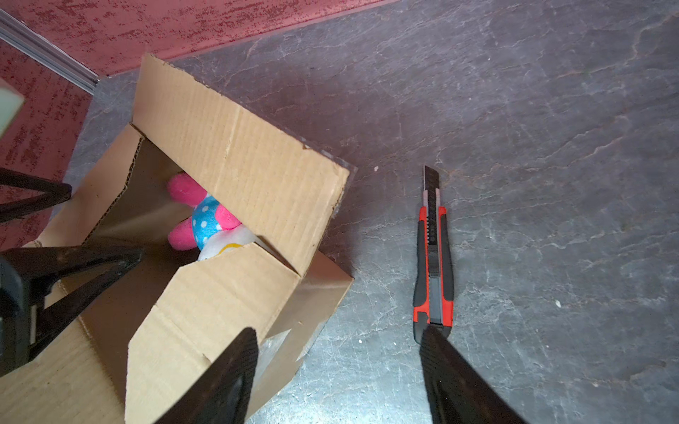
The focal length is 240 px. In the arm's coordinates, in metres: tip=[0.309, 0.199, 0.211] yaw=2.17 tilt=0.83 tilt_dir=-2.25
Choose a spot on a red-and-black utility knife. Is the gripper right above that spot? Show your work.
Red-and-black utility knife: pixel (432, 298)
Going straight down, the gripper lands at: (385, 307)
Offset right in the image ~ 0.052 m
Offset up in the image ~ 0.011 m
Image right, in the arm's axes = (cos(yaw), sin(yaw)) = (cos(2.17), sin(2.17)) = (-0.564, 0.826)
Image up, in the arm's axes = (-sin(yaw), cos(yaw)) = (-0.826, -0.564)
Move = offset right * image right + offset up * image up = 0.052 * (-0.564, 0.826) + 0.011 * (-0.826, -0.564) = (-0.038, 0.037) m
New position = tip + move = (0.309, 0.199) + (-0.038, 0.037) = (0.271, 0.236) m
Length of the move = sqrt((-0.038)**2 + 0.037**2) = 0.053 m
Lined up (within 0.02 m)? 0.053 >= 0.02, so no
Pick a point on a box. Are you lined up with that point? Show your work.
Box: pixel (152, 333)
Going straight down, the gripper lands at: (385, 307)
Offset right in the image ~ -0.126 m
Offset up in the image ~ -0.006 m
Image right, in the arm's axes = (cos(yaw), sin(yaw)) = (cos(2.17), sin(2.17)) = (-0.564, 0.826)
Image up, in the arm's axes = (-sin(yaw), cos(yaw)) = (-0.826, -0.564)
Move = offset right * image right + offset up * image up = -0.126 * (-0.564, 0.826) + (-0.006) * (-0.826, -0.564) = (0.076, -0.101) m
New position = tip + move = (0.309, 0.199) + (0.076, -0.101) = (0.385, 0.098) m
Length of the move = sqrt(0.076**2 + (-0.101)**2) = 0.126 m
Lined up (within 0.02 m)? 0.126 >= 0.02, so no
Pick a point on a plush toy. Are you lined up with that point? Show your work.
Plush toy: pixel (213, 231)
Going straight down, the gripper lands at: (385, 307)
Offset right in the image ~ -0.168 m
Offset up in the image ~ 0.075 m
Image right, in the arm's axes = (cos(yaw), sin(yaw)) = (cos(2.17), sin(2.17)) = (-0.564, 0.826)
Image up, in the arm's axes = (-sin(yaw), cos(yaw)) = (-0.826, -0.564)
Move = offset right * image right + offset up * image up = -0.168 * (-0.564, 0.826) + 0.075 * (-0.826, -0.564) = (0.033, -0.181) m
New position = tip + move = (0.309, 0.199) + (0.033, -0.181) = (0.342, 0.018) m
Length of the move = sqrt(0.033**2 + (-0.181)**2) = 0.184 m
Lined up (within 0.02 m)? 0.184 >= 0.02, so no
